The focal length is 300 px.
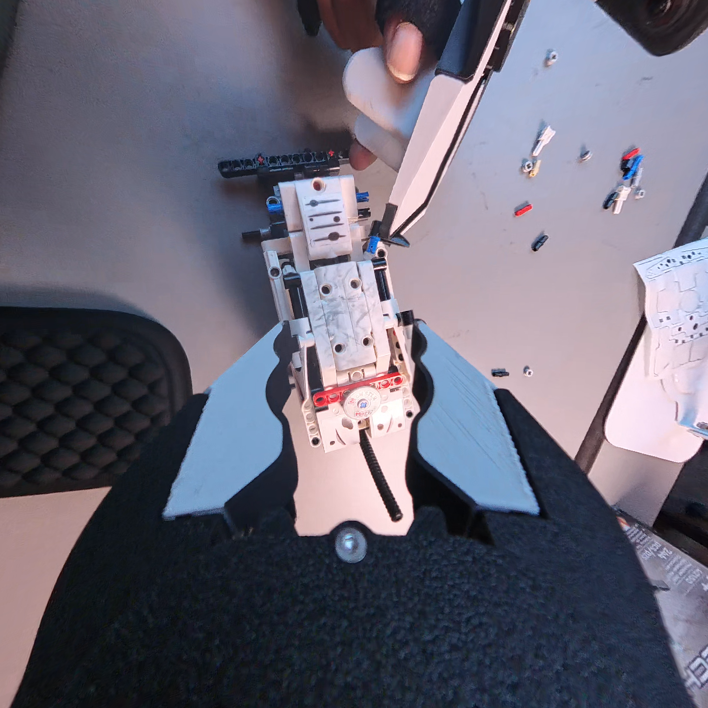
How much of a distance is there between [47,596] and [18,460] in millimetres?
127

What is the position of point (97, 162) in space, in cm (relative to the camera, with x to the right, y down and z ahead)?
(-16.5, -12.3, 19.1)

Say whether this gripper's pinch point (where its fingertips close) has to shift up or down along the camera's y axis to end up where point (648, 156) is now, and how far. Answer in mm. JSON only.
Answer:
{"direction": "up", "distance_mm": 175}

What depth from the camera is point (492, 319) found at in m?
0.279

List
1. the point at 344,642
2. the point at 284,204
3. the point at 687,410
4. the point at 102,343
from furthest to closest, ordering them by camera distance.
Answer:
1. the point at 687,410
2. the point at 102,343
3. the point at 284,204
4. the point at 344,642

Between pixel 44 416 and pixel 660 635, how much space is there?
0.946ft

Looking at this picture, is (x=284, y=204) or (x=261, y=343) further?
(x=284, y=204)

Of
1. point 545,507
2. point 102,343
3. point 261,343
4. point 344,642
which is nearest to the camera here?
point 344,642

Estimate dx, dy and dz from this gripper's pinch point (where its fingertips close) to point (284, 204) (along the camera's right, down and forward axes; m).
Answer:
(-0.036, -0.063, 0.001)

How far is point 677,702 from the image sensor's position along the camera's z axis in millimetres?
40

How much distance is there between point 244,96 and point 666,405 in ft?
1.704

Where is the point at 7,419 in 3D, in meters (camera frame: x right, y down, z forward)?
(-0.220, 0.041, 0.188)

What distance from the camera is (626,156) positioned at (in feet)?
0.907

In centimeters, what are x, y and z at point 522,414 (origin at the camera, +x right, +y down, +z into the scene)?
(4.8, 1.7, 8.4)

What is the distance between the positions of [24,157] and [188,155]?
93mm

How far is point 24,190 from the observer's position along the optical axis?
185 mm

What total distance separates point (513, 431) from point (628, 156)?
13.96 inches

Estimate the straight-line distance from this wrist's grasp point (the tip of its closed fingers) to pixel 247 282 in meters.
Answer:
0.115

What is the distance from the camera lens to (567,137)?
0.862ft

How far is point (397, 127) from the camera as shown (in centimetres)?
13.7

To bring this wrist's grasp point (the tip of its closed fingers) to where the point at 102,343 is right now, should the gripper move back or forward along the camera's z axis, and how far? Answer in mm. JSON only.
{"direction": "forward", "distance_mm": 40}

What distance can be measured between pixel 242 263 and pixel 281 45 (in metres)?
0.148

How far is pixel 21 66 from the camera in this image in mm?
174

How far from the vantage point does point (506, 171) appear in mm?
255

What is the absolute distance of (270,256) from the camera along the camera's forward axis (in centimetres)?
16.0

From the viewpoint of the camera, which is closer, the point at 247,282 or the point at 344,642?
the point at 344,642

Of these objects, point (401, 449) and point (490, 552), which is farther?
point (401, 449)
